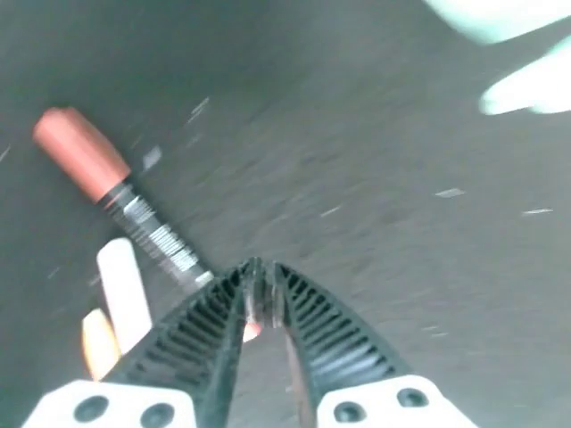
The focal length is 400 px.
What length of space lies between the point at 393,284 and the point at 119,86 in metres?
0.184

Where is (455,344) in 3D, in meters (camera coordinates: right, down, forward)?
(0.107, 0.085, 0.252)

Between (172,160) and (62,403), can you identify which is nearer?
(62,403)

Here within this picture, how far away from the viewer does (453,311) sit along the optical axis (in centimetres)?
25.1

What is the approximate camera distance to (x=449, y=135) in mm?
247

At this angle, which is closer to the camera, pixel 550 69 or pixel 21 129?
pixel 21 129

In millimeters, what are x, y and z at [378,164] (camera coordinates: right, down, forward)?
(55, -26, 235)

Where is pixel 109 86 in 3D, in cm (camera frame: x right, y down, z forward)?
(-8.5, -5.9, 19.7)

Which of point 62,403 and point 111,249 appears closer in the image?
point 62,403

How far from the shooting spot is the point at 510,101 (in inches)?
10.11

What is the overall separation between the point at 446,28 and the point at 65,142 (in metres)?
0.220

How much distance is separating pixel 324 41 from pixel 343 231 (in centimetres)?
10.7

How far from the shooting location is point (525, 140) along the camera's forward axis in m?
0.261

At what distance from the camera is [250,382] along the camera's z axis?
22.1 centimetres

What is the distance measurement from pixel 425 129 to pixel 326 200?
0.075m

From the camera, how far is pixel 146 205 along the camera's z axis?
20.0 centimetres

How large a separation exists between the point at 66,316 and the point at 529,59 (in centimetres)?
30.9

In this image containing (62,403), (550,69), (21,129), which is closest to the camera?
(62,403)

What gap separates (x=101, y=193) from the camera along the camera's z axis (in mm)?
194

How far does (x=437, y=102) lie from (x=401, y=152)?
0.127ft

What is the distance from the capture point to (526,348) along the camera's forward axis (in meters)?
0.267

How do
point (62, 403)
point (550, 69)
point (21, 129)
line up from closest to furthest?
point (62, 403), point (21, 129), point (550, 69)

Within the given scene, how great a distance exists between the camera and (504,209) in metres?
0.258
